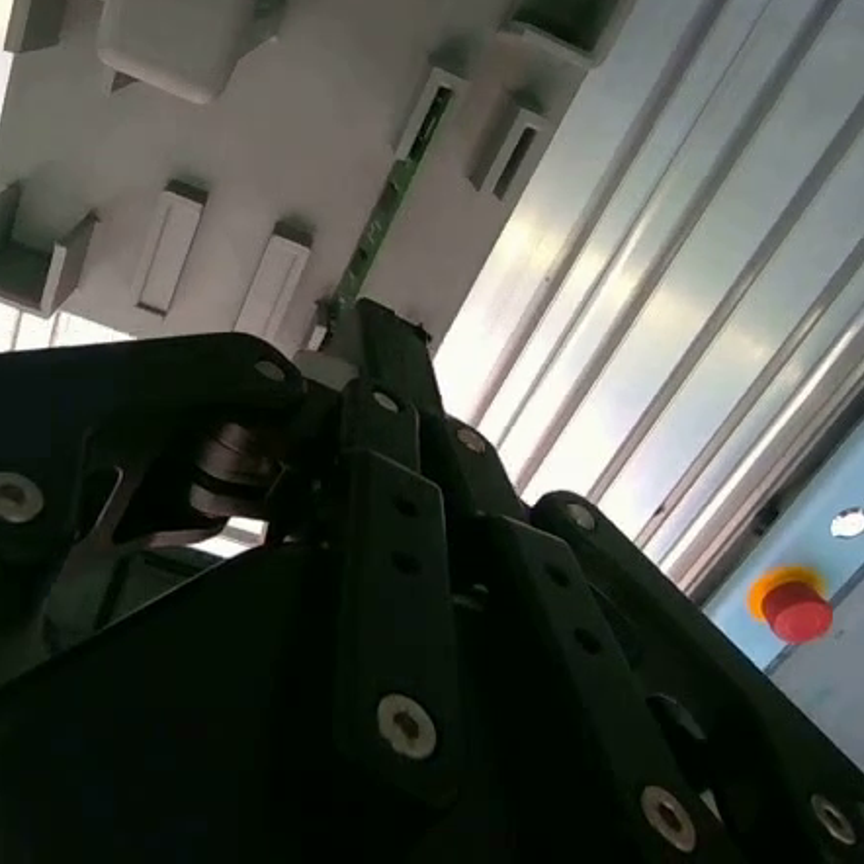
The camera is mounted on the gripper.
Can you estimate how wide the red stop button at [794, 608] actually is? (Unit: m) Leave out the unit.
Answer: 0.031
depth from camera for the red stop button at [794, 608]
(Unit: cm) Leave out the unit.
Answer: 36.7
